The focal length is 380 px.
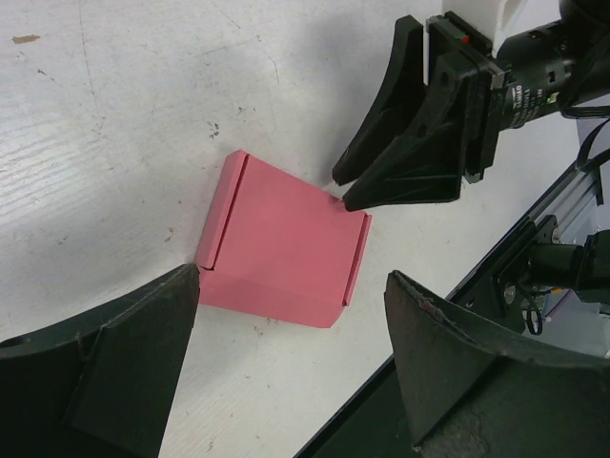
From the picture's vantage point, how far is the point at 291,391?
1.016 feet

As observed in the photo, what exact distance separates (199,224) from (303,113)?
0.126 meters

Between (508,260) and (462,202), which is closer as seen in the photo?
(462,202)

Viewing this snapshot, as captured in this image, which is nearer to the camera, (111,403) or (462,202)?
(111,403)

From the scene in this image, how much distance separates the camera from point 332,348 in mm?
334

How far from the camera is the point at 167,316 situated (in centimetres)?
11.7

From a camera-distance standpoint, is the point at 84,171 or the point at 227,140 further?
the point at 227,140

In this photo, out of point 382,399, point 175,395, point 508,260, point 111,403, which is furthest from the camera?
point 508,260

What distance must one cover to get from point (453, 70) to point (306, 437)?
300 millimetres

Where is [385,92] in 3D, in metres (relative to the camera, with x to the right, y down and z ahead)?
(0.058, -0.100, 0.264)

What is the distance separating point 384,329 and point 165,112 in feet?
0.908

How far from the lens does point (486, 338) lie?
8.0 centimetres

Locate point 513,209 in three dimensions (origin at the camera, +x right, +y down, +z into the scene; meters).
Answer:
(0.294, -0.033, 0.520)

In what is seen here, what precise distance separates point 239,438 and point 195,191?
18.8 cm

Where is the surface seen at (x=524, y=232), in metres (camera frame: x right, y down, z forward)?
(0.316, -0.001, 0.530)

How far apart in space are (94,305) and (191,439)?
11.8 cm

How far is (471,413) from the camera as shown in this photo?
72 mm

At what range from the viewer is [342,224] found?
298 millimetres

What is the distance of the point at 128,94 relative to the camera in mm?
228

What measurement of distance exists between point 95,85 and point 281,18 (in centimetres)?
15.0

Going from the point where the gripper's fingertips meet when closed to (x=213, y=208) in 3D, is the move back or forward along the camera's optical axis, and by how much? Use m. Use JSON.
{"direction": "forward", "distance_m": 0.108}

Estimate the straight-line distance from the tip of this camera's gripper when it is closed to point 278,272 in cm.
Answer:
11.9

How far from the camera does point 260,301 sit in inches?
10.54

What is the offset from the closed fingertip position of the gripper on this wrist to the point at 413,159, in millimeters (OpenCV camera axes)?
(72, -62, 78)

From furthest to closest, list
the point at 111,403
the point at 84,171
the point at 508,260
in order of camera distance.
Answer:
1. the point at 508,260
2. the point at 84,171
3. the point at 111,403

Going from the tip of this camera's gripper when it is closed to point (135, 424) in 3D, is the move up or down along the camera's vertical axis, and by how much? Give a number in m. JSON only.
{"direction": "down", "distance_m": 0.032}

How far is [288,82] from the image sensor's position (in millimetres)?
295
